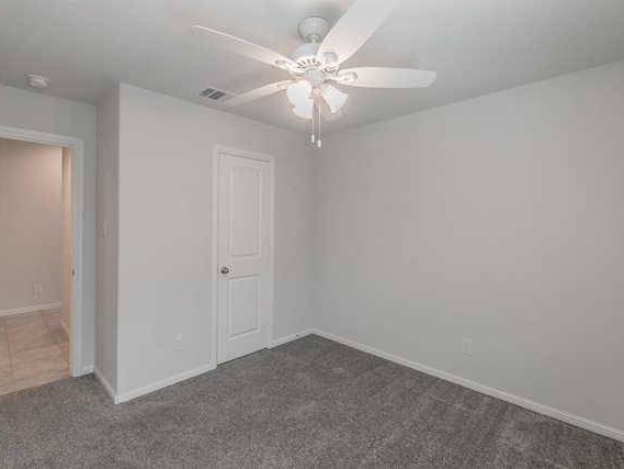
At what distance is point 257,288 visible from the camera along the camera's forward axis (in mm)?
3554

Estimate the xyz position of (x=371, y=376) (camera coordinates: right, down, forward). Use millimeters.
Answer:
(537, 1289, 3038)

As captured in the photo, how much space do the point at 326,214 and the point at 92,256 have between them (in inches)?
95.4

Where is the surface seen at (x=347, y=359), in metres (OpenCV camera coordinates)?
(0.35, 1.27, 3.39)

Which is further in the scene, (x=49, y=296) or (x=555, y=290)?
(x=49, y=296)

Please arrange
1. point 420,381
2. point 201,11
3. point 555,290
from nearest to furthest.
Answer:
1. point 201,11
2. point 555,290
3. point 420,381

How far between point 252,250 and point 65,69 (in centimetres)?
210

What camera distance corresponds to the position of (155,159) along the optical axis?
2.67m

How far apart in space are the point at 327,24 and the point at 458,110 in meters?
1.68

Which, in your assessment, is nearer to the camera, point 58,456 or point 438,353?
point 58,456

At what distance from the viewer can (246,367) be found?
3.16 m

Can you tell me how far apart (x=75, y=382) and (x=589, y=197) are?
4221 mm

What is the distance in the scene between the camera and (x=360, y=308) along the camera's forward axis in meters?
3.68

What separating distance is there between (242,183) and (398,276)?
5.97 ft

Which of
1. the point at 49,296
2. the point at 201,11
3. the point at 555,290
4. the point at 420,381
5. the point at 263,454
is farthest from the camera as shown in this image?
the point at 49,296

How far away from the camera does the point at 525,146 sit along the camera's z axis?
2.55 meters

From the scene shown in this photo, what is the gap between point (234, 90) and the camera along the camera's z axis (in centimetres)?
265

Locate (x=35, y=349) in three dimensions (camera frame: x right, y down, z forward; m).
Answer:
(-2.94, 1.23, 3.47)

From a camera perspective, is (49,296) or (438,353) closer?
(438,353)

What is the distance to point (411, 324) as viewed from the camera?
325 centimetres

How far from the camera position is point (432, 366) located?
3098 mm

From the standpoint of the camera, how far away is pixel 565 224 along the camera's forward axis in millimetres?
2394

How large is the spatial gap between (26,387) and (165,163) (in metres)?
2.18
